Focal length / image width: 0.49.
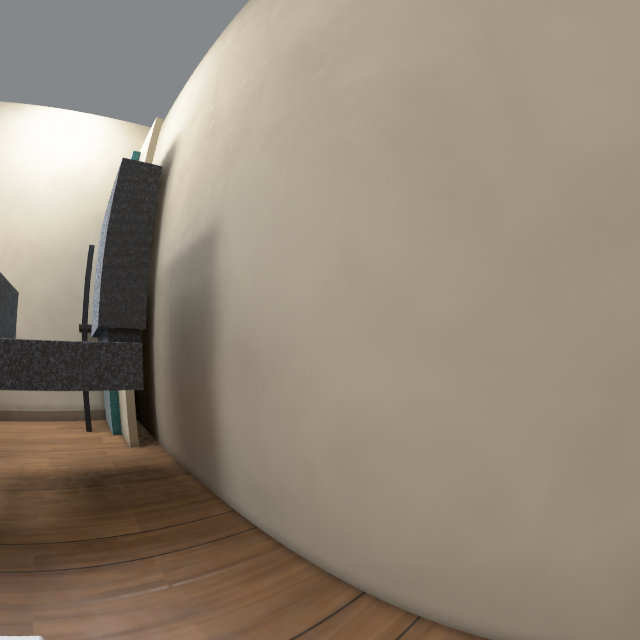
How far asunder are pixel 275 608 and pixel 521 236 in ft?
2.422

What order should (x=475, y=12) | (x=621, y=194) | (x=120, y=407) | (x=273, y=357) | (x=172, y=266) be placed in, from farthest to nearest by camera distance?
(x=120, y=407)
(x=172, y=266)
(x=273, y=357)
(x=475, y=12)
(x=621, y=194)

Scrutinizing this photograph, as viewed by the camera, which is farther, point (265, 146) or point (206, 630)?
point (265, 146)

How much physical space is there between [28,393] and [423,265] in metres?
2.564

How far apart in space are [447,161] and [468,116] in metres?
0.086

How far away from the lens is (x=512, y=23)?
282 millimetres

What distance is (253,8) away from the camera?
1094 mm

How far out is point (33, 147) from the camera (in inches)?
60.29

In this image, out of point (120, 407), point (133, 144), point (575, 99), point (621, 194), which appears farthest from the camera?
point (133, 144)

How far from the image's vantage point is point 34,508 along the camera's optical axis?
56.1 cm

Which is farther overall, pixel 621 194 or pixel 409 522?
pixel 409 522

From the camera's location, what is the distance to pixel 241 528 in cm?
72.8

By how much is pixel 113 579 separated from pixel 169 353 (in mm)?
1018

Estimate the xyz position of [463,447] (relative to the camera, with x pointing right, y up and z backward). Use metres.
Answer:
(0.195, -0.173, -0.373)

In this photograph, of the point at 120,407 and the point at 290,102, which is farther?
the point at 120,407

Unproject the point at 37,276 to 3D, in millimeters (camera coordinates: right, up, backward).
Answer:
(-2083, 321, -1644)

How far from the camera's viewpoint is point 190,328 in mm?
1103

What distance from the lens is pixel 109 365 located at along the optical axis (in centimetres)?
70.3

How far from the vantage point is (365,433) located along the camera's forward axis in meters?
0.498

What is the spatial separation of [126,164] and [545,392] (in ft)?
3.677

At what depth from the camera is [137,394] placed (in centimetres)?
194.9

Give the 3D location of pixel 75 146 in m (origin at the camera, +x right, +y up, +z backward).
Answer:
(-2.072, 1.470, -1.807)

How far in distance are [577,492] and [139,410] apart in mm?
2337
